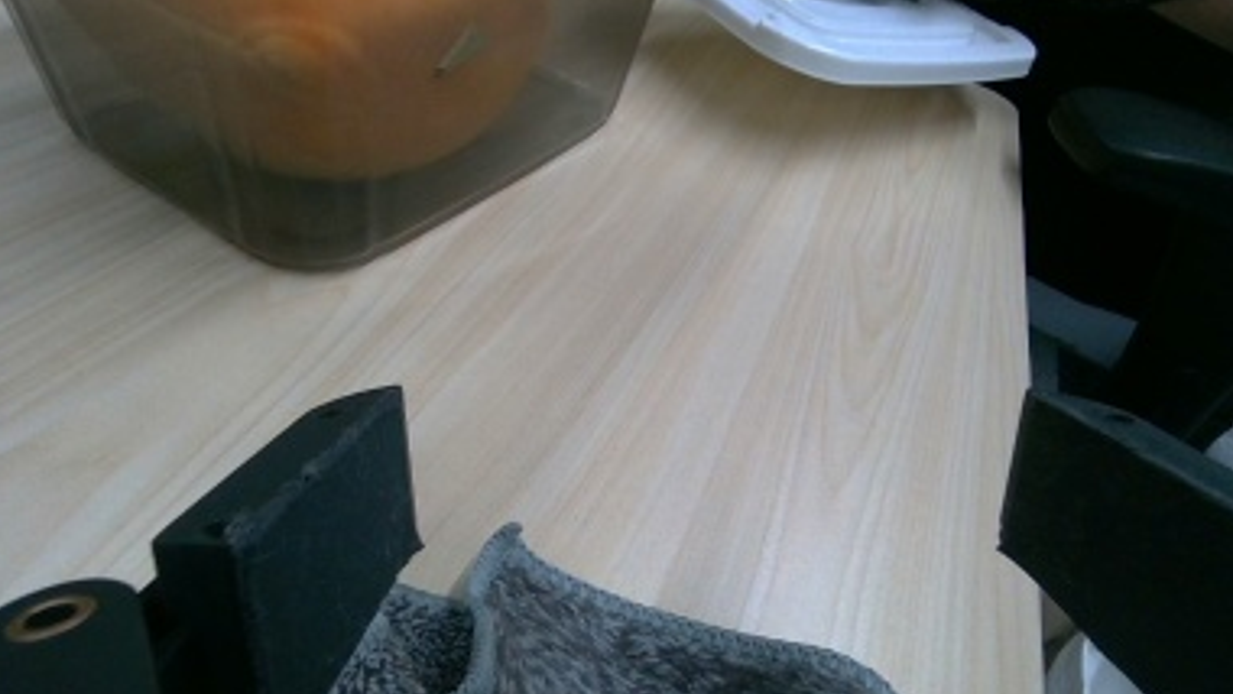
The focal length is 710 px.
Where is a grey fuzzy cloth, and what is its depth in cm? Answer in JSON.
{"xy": [546, 672], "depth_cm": 14.1}
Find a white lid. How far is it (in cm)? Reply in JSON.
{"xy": [861, 40], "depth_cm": 34.4}
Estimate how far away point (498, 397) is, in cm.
21.1
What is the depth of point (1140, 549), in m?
0.08
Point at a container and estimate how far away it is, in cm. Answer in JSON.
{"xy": [322, 108], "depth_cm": 18.6}
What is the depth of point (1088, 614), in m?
0.08
